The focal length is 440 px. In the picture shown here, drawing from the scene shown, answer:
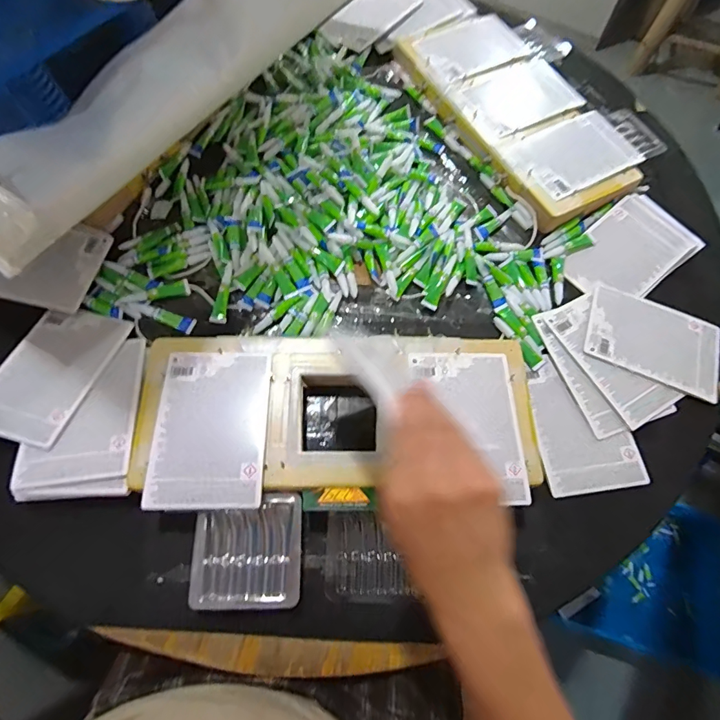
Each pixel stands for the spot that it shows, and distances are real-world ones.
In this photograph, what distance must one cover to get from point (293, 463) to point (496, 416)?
0.223 meters

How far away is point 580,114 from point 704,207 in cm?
23.5

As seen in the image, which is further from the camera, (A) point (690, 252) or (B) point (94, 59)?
(A) point (690, 252)

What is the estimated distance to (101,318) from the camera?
0.547 meters

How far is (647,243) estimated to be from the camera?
2.026ft

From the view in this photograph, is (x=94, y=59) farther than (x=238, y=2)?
No

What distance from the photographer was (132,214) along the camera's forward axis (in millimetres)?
624

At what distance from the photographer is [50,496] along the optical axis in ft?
1.479

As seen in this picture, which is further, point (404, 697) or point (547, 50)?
point (547, 50)

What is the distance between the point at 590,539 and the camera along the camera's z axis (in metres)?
0.477

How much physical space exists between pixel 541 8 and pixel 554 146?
2.005 meters

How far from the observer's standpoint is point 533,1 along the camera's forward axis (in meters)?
2.076

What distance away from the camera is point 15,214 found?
16.76 inches

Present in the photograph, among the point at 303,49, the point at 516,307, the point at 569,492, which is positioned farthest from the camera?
the point at 303,49

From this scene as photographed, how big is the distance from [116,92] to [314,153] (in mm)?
264

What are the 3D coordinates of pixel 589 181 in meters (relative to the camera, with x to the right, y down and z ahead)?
(0.325, -0.254, 0.632)

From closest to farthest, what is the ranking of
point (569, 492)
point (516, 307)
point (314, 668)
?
point (314, 668) → point (569, 492) → point (516, 307)

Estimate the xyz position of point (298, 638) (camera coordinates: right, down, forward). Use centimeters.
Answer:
(-6.1, 27.4, 43.8)

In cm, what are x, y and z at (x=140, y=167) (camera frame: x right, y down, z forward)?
(-24.4, -21.4, 49.4)

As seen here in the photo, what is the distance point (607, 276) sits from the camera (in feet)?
1.984

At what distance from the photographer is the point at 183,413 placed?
47.4 centimetres

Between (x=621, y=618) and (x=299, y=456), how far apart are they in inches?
44.07

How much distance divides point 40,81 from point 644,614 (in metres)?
1.553
